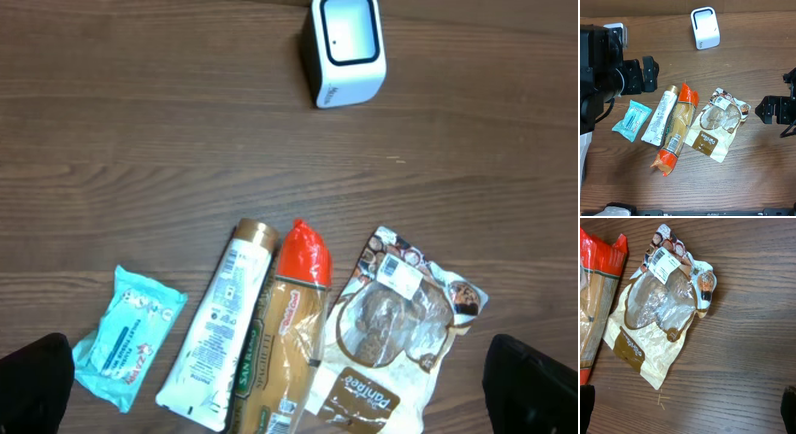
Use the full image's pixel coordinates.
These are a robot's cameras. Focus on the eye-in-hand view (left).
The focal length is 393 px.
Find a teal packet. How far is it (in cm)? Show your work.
Location: (130, 337)
Edges: (94, 394), (153, 280)
Span in the image = sqrt((153 - 94)^2 + (394 - 280)^2) = 128 px
Real span: about 12.4 cm
Depth = focal length * real span / span in the image = 393 * 12.4 / 128 = 38.1 cm
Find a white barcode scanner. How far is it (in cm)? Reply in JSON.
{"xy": [347, 51], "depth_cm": 48.1}
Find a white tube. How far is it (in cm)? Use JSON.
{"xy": [220, 337], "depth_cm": 40.2}
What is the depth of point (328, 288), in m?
0.417
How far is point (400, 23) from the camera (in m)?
0.597
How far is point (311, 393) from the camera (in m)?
0.431
